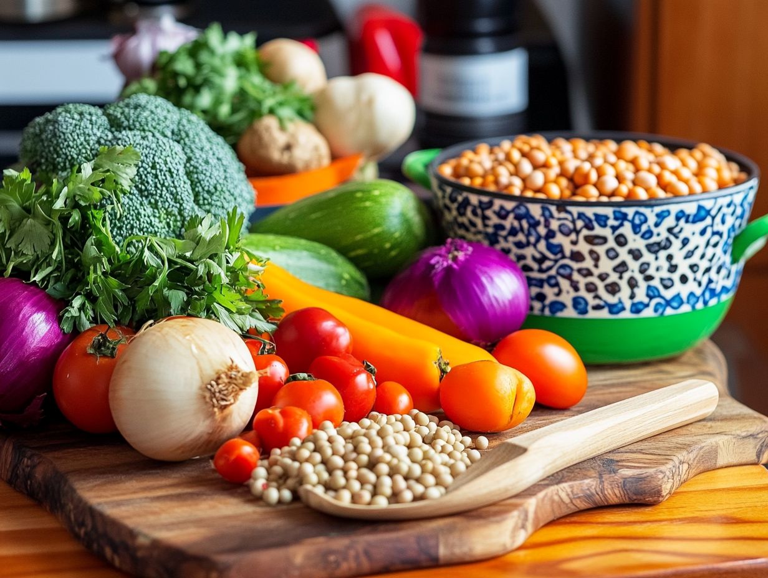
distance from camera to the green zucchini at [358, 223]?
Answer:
1.030 meters
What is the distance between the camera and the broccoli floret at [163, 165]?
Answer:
0.903 meters
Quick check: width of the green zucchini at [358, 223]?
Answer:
0.059 meters
